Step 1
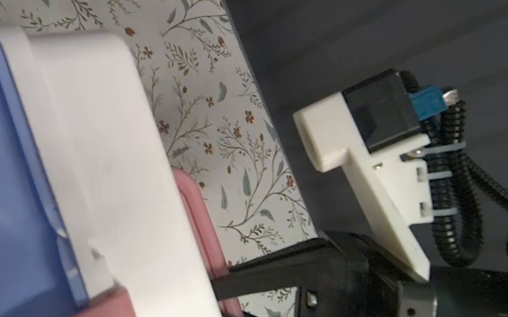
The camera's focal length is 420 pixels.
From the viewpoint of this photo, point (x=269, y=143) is 21.9 inches away.
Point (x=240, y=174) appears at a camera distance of 19.5 inches.
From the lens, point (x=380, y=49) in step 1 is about 22.3 inches away.
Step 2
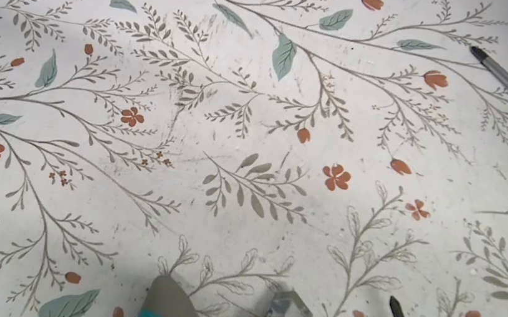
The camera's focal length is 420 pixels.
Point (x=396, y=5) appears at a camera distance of 14.1 inches.
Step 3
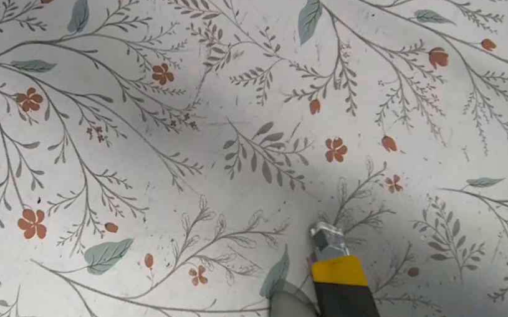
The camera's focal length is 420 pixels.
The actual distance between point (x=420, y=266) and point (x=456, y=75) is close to 5.3 inches.
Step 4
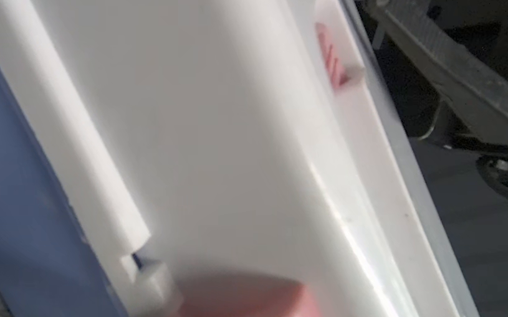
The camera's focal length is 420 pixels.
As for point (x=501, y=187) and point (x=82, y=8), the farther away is point (x=501, y=187).
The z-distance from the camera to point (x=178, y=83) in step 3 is 11.3 inches.
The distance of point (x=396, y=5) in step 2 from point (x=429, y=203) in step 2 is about 6.1 inches.
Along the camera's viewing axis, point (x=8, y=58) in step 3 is 9.8 inches out.
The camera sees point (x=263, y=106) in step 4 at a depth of 3.4 inches.
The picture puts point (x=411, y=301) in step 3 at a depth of 12.3 inches.
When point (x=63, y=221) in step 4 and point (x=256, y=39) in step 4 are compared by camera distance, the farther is point (x=63, y=221) in step 4.
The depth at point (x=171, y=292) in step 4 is 3.9 inches.
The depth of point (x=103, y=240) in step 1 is 4.9 inches.
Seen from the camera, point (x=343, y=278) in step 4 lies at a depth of 3.7 inches.
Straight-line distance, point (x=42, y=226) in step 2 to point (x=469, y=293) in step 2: 8.9 inches.
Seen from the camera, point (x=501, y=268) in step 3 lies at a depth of 13.4 inches.
